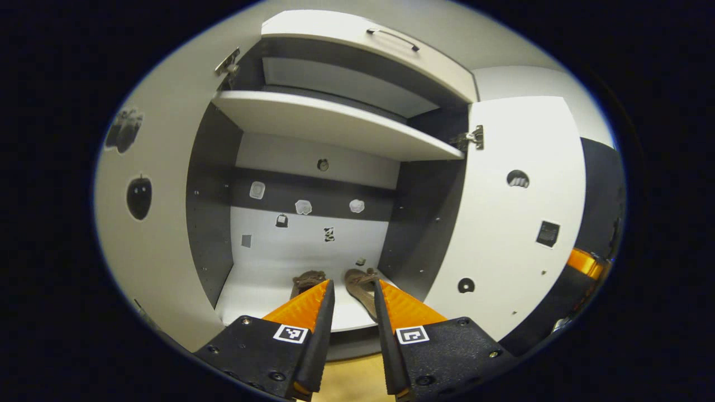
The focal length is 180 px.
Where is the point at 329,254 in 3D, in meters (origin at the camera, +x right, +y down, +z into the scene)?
(-0.092, 0.184, 0.546)

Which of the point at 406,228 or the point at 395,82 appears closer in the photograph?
the point at 395,82

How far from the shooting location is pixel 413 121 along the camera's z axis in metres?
0.504

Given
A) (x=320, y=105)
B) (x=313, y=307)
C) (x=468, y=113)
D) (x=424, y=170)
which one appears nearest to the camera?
(x=313, y=307)

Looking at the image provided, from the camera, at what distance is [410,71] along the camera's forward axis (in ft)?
0.828

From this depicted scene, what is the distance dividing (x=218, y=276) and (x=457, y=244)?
1.864 feet

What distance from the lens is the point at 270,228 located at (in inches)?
18.17

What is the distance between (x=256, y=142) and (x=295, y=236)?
32.3 centimetres

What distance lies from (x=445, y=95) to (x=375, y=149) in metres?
0.248

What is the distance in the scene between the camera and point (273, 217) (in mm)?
461

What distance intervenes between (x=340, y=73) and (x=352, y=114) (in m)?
0.209

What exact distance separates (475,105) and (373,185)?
395mm

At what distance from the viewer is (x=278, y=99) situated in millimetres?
196

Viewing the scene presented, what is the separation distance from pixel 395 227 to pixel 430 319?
1.600 feet

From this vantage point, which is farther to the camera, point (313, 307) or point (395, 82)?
point (395, 82)

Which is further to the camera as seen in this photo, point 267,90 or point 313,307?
point 267,90

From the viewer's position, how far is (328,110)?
0.230 m

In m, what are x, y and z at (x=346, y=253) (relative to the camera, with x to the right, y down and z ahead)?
(-0.038, 0.185, 0.567)

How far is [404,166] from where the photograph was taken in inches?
21.32

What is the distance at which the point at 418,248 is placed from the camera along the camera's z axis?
18.05 inches

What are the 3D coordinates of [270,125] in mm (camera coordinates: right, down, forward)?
(-191, -194, 322)

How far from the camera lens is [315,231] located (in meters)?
0.514

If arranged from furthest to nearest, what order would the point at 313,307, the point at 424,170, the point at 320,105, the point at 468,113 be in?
the point at 424,170 > the point at 468,113 > the point at 320,105 > the point at 313,307
